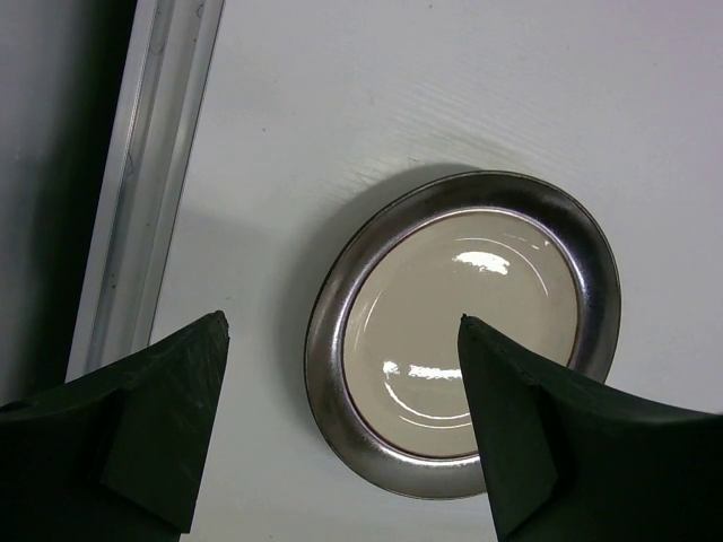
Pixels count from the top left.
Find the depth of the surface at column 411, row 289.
283 mm.

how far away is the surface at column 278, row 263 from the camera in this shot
265 mm.

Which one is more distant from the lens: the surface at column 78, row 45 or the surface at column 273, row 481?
The surface at column 273, row 481.

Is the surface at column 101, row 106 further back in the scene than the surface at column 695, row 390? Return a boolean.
False

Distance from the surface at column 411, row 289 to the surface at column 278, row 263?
85 mm.

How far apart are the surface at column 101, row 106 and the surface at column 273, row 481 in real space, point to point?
263 mm.

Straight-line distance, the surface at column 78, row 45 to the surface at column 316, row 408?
249 mm.

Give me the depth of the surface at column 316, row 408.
262 mm.

